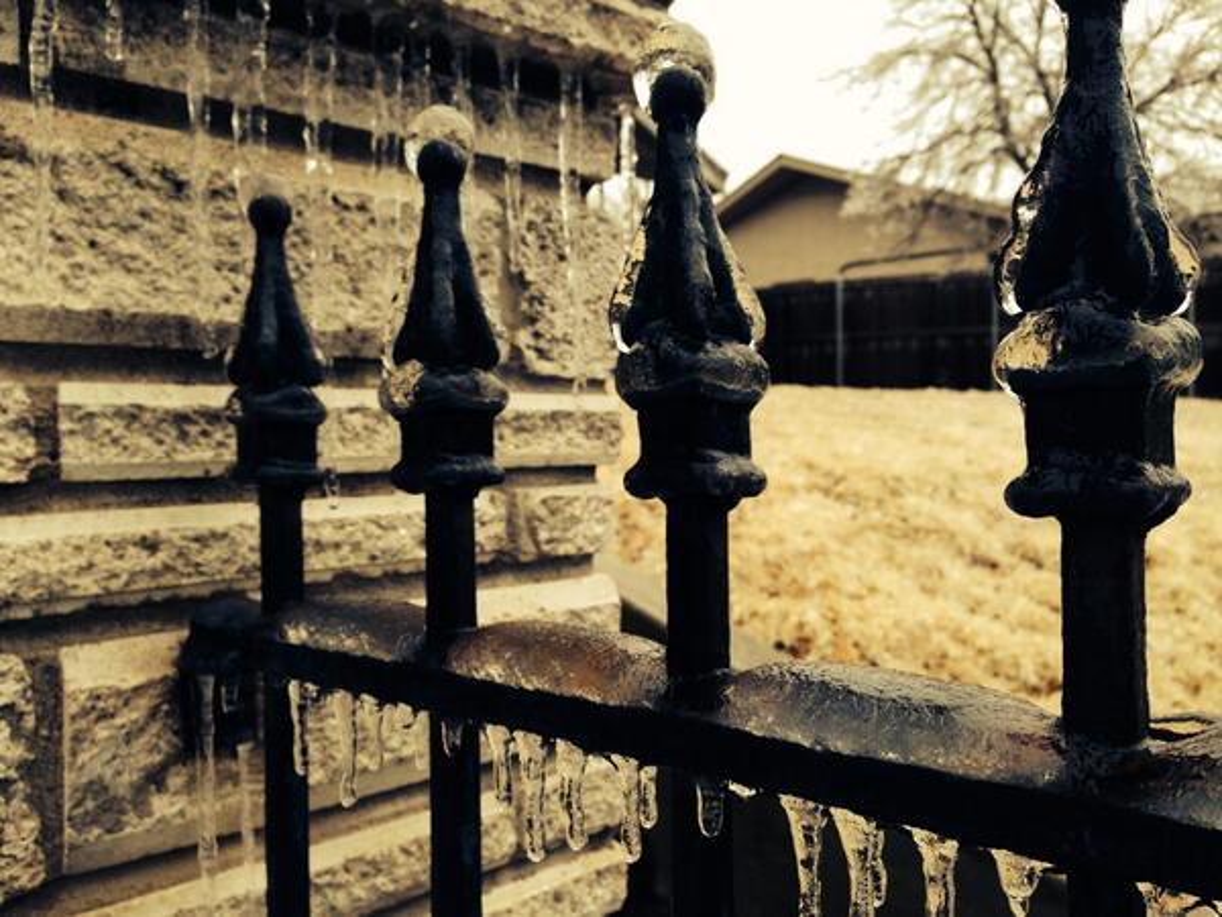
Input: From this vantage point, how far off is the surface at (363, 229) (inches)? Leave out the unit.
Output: 26.4
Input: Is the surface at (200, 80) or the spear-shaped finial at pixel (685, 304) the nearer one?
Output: spear-shaped finial at pixel (685, 304)
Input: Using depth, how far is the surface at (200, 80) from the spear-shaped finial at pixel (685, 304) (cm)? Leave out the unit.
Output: 25.7
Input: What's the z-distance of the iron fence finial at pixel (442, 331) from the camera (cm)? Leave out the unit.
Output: 51.1
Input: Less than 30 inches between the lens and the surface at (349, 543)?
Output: Yes.
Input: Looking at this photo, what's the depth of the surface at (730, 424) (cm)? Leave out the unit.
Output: 45.1
